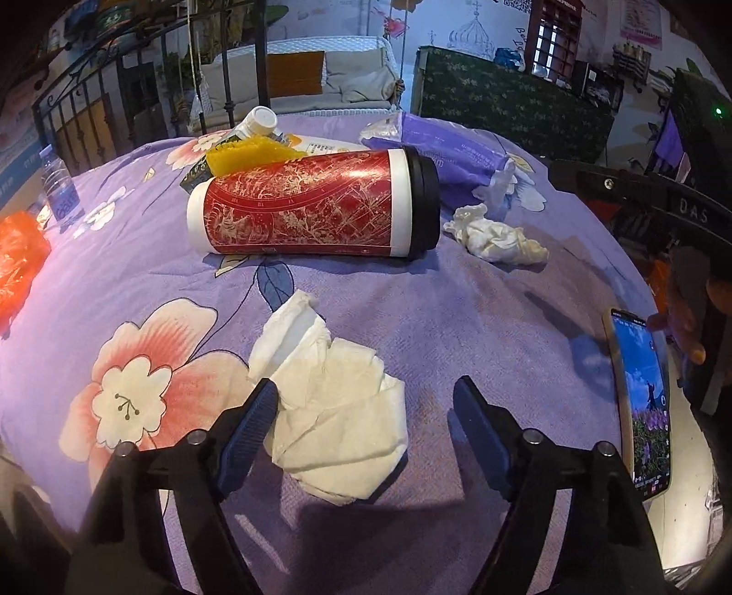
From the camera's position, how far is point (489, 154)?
0.258m

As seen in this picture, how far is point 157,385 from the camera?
127 mm

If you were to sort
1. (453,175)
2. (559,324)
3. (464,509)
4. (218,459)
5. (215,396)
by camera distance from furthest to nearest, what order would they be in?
1. (453,175)
2. (559,324)
3. (215,396)
4. (464,509)
5. (218,459)

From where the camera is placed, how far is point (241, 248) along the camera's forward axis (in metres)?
0.190

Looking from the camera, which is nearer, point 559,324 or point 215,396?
point 215,396

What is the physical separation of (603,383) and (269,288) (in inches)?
9.69

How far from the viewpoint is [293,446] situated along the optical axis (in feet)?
0.316

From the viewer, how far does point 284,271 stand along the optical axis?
19.4cm

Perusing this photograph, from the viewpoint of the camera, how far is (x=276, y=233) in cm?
17.7

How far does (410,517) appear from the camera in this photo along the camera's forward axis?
0.099 m

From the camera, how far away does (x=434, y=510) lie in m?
0.101

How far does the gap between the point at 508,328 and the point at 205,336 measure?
0.195 metres

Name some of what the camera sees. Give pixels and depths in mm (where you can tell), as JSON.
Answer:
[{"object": "red tumbler", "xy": [311, 206], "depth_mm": 165}, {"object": "lit phone", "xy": [641, 403]}, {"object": "purple floral bedcover", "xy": [457, 320], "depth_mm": 171}, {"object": "flattened white tissue", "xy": [333, 412], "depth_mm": 103}]

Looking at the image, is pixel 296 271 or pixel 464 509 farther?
pixel 296 271

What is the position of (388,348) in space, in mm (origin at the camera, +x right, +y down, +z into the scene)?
(12, 22, 156)

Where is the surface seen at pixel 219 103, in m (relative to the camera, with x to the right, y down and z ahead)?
(-0.851, -1.180, 1.140)

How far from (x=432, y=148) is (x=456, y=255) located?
13.3 centimetres

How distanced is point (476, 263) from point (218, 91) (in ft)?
5.814
